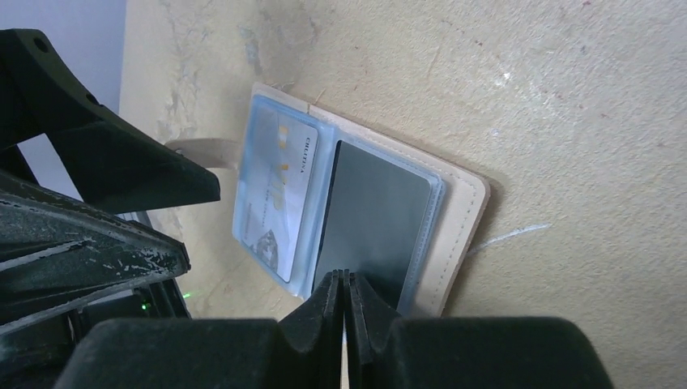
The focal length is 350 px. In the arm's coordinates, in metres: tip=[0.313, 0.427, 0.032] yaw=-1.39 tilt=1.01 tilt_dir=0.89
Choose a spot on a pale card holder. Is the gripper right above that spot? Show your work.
Pale card holder: at (354, 203)
Going straight down, the gripper lands at: (375, 276)
Offset right in the image ≈ -0.005 m
Offset up in the image ≈ 0.033 m
Image right, in the arm's axes = (cos(yaw), sin(yaw)) = (cos(-1.39), sin(-1.39)) = (0.180, -0.984)
Image up, in the arm's axes = (-sin(yaw), cos(yaw)) = (0.984, 0.180)
Move = offset right · image right + offset up · image up = -0.005 · (0.180, -0.984) + 0.033 · (0.984, 0.180) = (0.032, 0.011) m
Goal = tip + move = (0.313, 0.427) + (0.032, 0.011) = (0.345, 0.438) m
Distance to move = √(0.032² + 0.011²) = 0.034 m
Lined up (within 0.02 m)? 0.034 ≥ 0.02, so no
